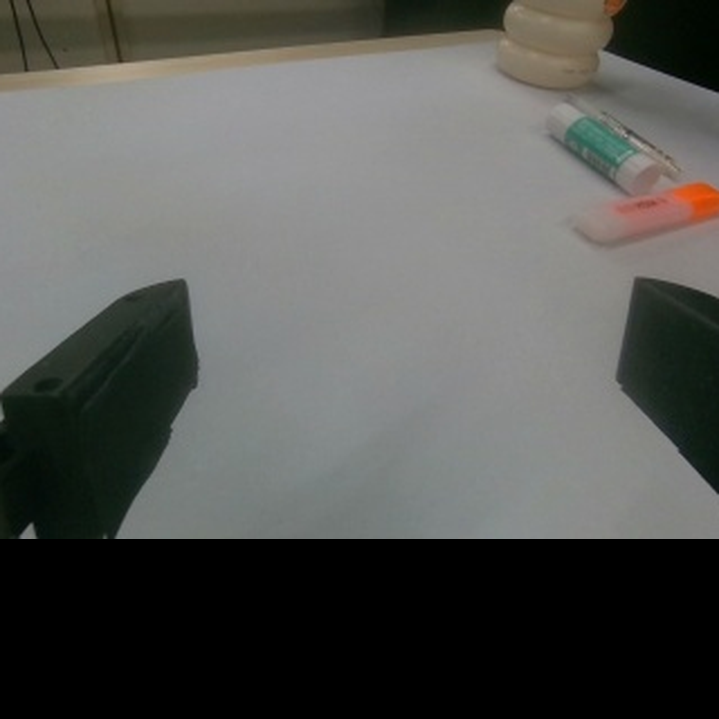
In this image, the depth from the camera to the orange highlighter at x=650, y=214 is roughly 11.3 inches.
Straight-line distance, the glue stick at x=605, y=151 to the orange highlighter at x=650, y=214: 2.7 inches.
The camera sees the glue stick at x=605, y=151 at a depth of 13.2 inches.
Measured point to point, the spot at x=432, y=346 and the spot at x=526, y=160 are 8.0 inches apart.
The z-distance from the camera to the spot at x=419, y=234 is 10.6 inches.
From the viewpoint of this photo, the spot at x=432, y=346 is 8.2 inches away.
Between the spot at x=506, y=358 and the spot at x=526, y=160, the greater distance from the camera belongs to the spot at x=526, y=160.
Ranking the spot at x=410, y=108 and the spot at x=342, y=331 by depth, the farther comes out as the spot at x=410, y=108.
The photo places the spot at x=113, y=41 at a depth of 52.0 inches.
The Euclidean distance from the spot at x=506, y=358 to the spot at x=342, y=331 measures 2.8 inches.
